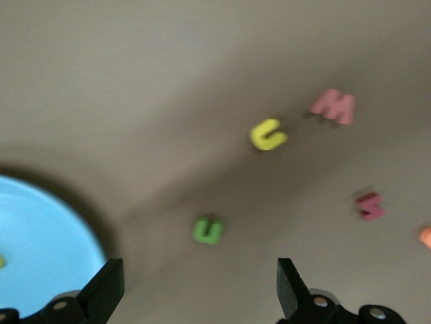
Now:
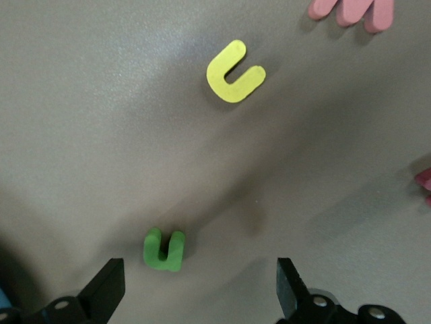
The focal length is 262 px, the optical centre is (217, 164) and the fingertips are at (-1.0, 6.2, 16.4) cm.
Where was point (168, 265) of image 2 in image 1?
[208, 240]
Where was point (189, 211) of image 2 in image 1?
[227, 208]
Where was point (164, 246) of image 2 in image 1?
[207, 227]
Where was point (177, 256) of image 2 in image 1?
[215, 235]
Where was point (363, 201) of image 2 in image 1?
[327, 214]
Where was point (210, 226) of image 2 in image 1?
[238, 218]
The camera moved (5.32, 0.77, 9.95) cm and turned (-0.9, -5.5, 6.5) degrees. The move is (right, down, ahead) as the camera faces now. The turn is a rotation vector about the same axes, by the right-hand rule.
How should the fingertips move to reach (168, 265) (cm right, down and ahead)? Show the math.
In image 1: (208, 240)
Lens distortion: small
Corrected for the turn = (208, 240) rotated by (0.9, 5.5, -6.5) degrees = (242, 235)
Shift in x = 242 - 168 = 74 px
Pixels from centre = 242 - 217 = 25 px
Depth = (focal length × move right - pixels from centre × move ahead) / shift = (262 × 5.32 - 25 × 9.95) / 74 = (1393.84 - 248.75) / 74 = 1145.09 / 74 = 15.5 cm
Right of the camera = (x - centre x) × depth / focal length = (168 - 217) × 15.5 / 262 = -2.9 cm
Down from the camera = (y - centre y) × depth / focal length = (265 - 164) × 15.5 / 262 = 6.0 cm
From the fingertips = (right, down, depth) - fingertips = (-2.9, 6.0, 15.5) - (-1.0, 6.2, 16.4) = (-1.9, -0.2, -0.9) cm
Between the fingers? yes
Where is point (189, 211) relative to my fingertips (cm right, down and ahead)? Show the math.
In image 1: (227, 208)
Lens distortion: small
Corrected for the turn = (227, 208) rotated by (0.9, 5.5, -6.5) degrees = (257, 201)
Shift in x = 257 - 189 = 68 px
Pixels from centre = 257 - 217 = 40 px
Depth = (focal length × move right - pixels from centre × move ahead) / shift = (262 × 5.32 - 40 × 9.95) / 68 = (1393.84 - 398) / 68 = 995.84 / 68 = 14.6 cm
Right of the camera = (x - centre x) × depth / focal length = (189 - 217) × 14.6 / 262 = -1.6 cm
Down from the camera = (y - centre y) × depth / focal length = (211 - 164) × 14.6 / 262 = 2.6 cm
From the fingertips = (right, down, depth) - fingertips = (-1.6, 2.6, 14.6) - (-1.0, 6.2, 16.4) = (-0.6, -3.6, -1.8) cm
Between the fingers? no
